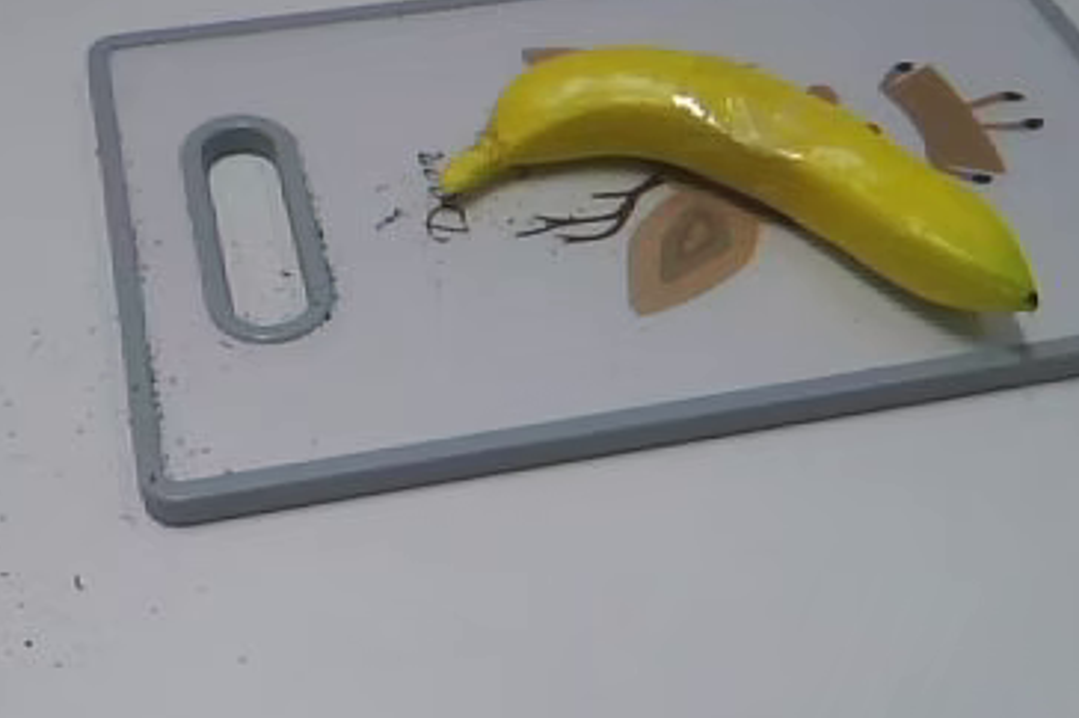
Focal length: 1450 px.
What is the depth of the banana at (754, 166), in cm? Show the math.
Physical size ≈ 16.5 cm
Opposite edges: (496, 108), (1005, 223)
Apparent size = √((1005 - 496)² + (223 - 108)²) = 522 px
Depth = focal length · physical size / apparent size = 1450 · 16.5 / 522 = 45.8 cm
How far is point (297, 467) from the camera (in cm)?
42.5
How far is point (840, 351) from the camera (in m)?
0.450
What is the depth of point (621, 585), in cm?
40.4
